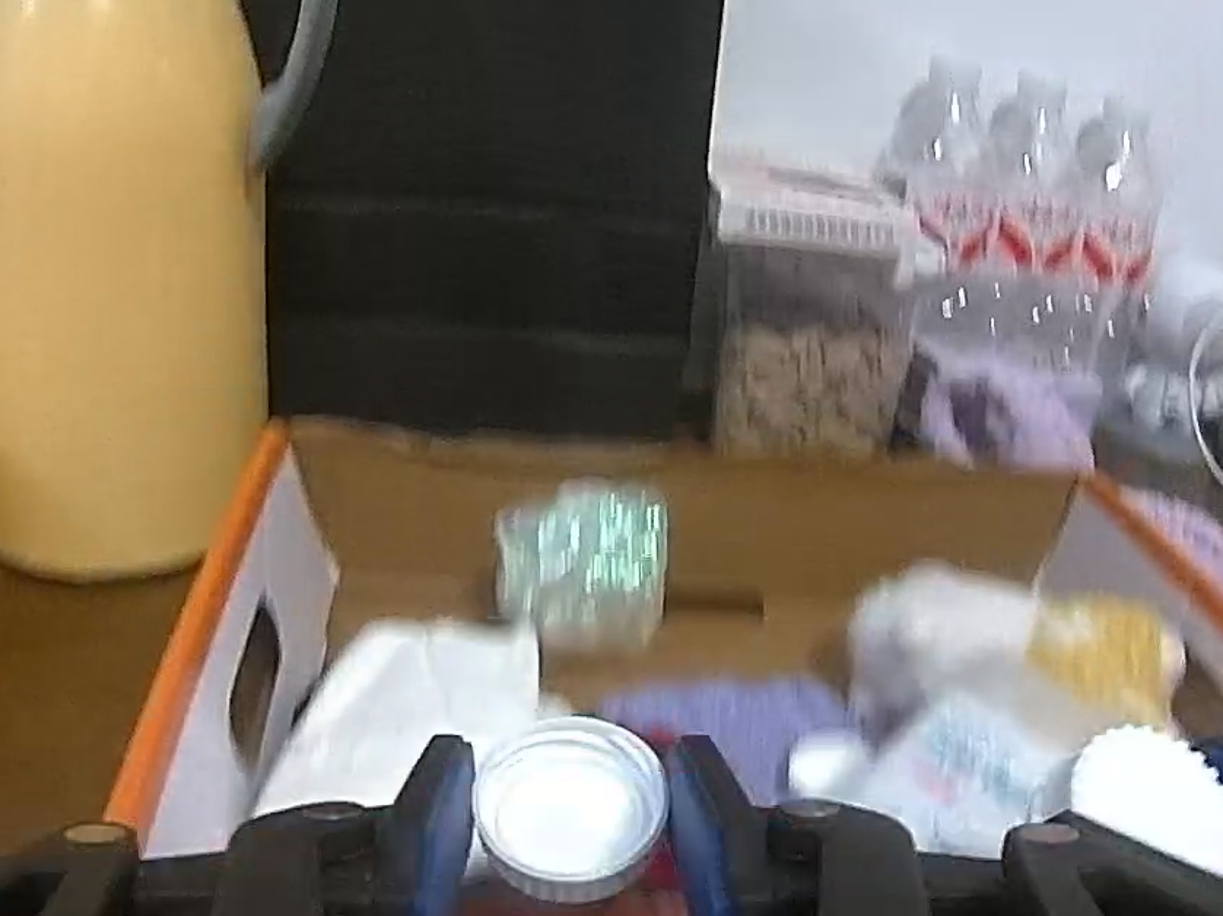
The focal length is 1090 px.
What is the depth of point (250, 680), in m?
0.30
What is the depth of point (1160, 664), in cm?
32.8
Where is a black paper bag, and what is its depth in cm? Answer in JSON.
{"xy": [492, 104], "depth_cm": 51.2}
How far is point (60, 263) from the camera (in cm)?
36.7
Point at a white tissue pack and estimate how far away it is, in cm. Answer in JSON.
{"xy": [422, 687], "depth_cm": 29.8}
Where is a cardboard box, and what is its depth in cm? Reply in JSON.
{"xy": [202, 632], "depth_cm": 27.3}
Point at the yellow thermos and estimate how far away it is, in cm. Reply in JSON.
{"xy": [101, 220], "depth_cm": 36.7}
